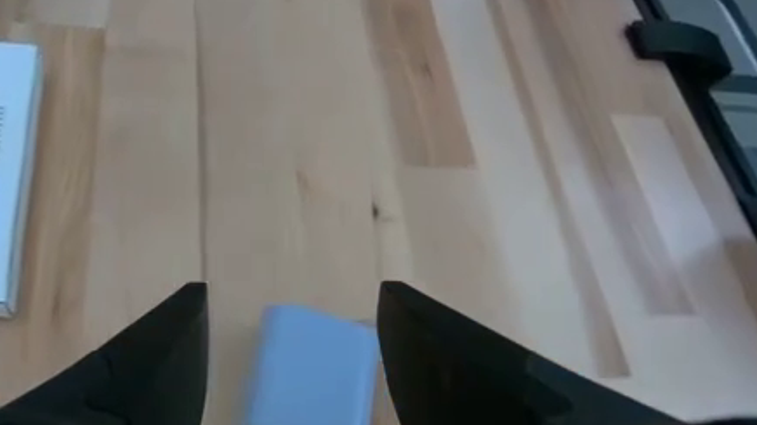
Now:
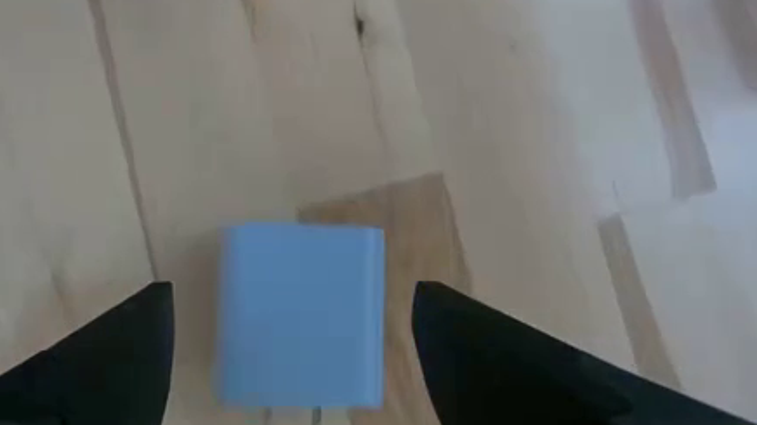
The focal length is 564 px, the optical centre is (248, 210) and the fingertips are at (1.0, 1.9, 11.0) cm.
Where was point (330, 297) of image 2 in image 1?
[336, 366]
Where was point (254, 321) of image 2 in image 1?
[282, 371]
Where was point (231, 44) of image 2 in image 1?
[288, 203]
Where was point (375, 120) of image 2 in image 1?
[379, 273]
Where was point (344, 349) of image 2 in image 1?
[341, 405]
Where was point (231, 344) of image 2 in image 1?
[264, 383]
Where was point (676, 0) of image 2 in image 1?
[597, 245]
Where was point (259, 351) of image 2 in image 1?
[282, 391]
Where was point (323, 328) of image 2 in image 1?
[328, 387]
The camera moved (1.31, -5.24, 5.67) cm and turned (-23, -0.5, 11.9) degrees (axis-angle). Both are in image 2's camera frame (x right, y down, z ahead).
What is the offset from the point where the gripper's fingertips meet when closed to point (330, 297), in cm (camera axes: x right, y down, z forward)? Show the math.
In image 1: (336, 366)
Lens distortion: small
Corrected for the turn = (336, 366) rotated by (23, 0.5, -11.9) degrees = (345, 115)
Shift in y = 115 - 297 = -182 px
Pixels from centre = 115 - 210 = -95 px
Depth = (focal length * move down - pixels from centre * move ahead) / shift = (564 * (-5.24) - (-95) * 5.67) / (-182) = (-2955.36 - (-538.65)) / (-182) = -2416.71 / (-182) = 13.3 cm
Right of the camera = (x - centre x) * depth / focal length = (330 - 248) * 13.3 / 564 = 1.9 cm
Down from the camera = (y - centre y) * depth / focal length = (297 - 210) * 13.3 / 564 = 2.1 cm
Offset = (right, down, depth) - fingertips = (1.9, 2.1, 13.3) - (1.0, 1.9, 11.0) = (0.9, 0.2, 2.3) cm
Between the fingers? no
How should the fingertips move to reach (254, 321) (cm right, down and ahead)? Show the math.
In image 1: (282, 371)
Lens distortion: small
Corrected for the turn = (282, 371) rotated by (23, 0.5, -11.9) degrees = (294, 131)
Shift in y = 131 - 321 = -190 px
Pixels from centre = 131 - 210 = -79 px
Depth = (focal length * move down - pixels from centre * move ahead) / shift = (564 * (-5.24) - (-79) * 5.67) / (-190) = (-2955.36 - (-447.93)) / (-190) = -2507.43 / (-190) = 13.2 cm
Right of the camera = (x - centre x) * depth / focal length = (254 - 248) * 13.2 / 564 = 0.1 cm
Down from the camera = (y - centre y) * depth / focal length = (321 - 210) * 13.2 / 564 = 2.6 cm
Offset = (right, down, depth) - fingertips = (0.1, 2.6, 13.2) - (1.0, 1.9, 11.0) = (-0.9, 0.7, 2.2) cm
Between the fingers? no
